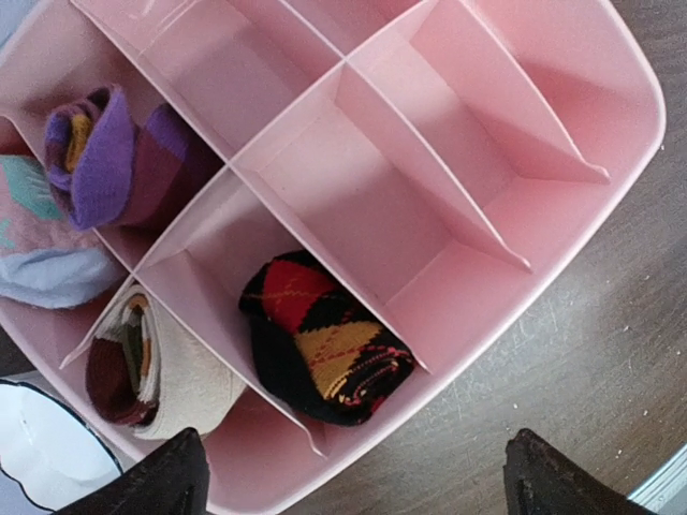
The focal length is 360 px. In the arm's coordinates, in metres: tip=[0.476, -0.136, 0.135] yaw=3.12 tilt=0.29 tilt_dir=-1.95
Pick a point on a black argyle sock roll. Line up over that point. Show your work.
Black argyle sock roll: pixel (322, 338)
Where the gripper would land: (346, 392)
Gap right in the image ≈ -0.008 m
Gap up in the image ≈ 0.017 m
Image right, in the arm's axes = (cos(yaw), sin(yaw)) = (cos(3.12), sin(3.12)) = (-1.000, 0.022)
Image up, in the arm's axes = (-sin(yaw), cos(yaw)) = (-0.022, -1.000)
Move = gap right × image right + gap up × image up = -0.008 × (-1.000, 0.022) + 0.017 × (-0.022, -1.000) = (0.008, -0.017) m
New position = tip + move = (0.476, -0.136) + (0.008, -0.017) = (0.484, -0.153) m
Length of the move = √(0.008² + (-0.017)²) = 0.019 m
Lined up already (within 0.02 m)? 0.019 < 0.02, so yes
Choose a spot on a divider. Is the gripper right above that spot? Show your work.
Divider: pixel (440, 165)
Where the gripper would land: (346, 392)
Gap right in the image ≈ 0.037 m
Gap up in the image ≈ 0.086 m
Image right, in the arm's axes = (cos(yaw), sin(yaw)) = (cos(3.12), sin(3.12)) = (-1.000, 0.022)
Image up, in the arm's axes = (-sin(yaw), cos(yaw)) = (-0.022, -1.000)
Move = gap right × image right + gap up × image up = 0.037 × (-1.000, 0.022) + 0.086 × (-0.022, -1.000) = (-0.039, -0.085) m
New position = tip + move = (0.476, -0.136) + (-0.039, -0.085) = (0.437, -0.221) m
Length of the move = √((-0.039)² + (-0.085)²) = 0.094 m
Lined up (within 0.02 m)? 0.094 ≥ 0.02, so no
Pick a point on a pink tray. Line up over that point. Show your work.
Pink tray: pixel (601, 97)
Where the gripper would land: (346, 392)
Gap right in the image ≈ 0.143 m
Gap up in the image ≈ 0.137 m
Image right, in the arm's axes = (cos(yaw), sin(yaw)) = (cos(3.12), sin(3.12)) = (-1.000, 0.022)
Image up, in the arm's axes = (-sin(yaw), cos(yaw)) = (-0.022, -1.000)
Move = gap right × image right + gap up × image up = 0.143 × (-1.000, 0.022) + 0.137 × (-0.022, -1.000) = (-0.146, -0.134) m
New position = tip + move = (0.476, -0.136) + (-0.146, -0.134) = (0.330, -0.270) m
Length of the move = √((-0.146)² + (-0.134)²) = 0.198 m
Lined up already (within 0.02 m)? 0.198 ≥ 0.02, so no
